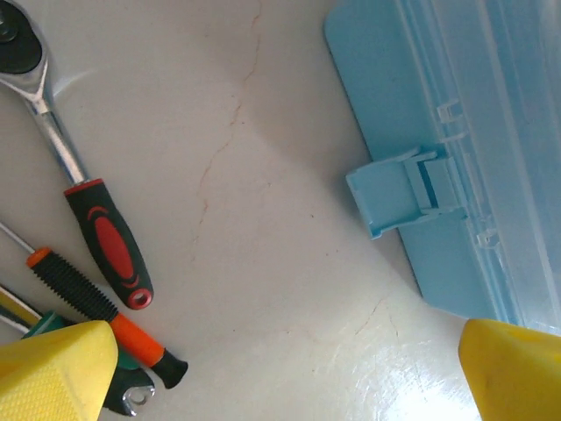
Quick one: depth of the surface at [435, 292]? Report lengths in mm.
Approx. 271 mm.
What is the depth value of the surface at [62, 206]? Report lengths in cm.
Approx. 16.4 cm.
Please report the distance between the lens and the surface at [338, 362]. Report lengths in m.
Approx. 0.248 m.
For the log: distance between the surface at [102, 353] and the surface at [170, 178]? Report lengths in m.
Approx. 0.114 m.
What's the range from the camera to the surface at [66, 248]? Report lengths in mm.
Approx. 164 mm.
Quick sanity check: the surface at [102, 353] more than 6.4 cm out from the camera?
Yep.
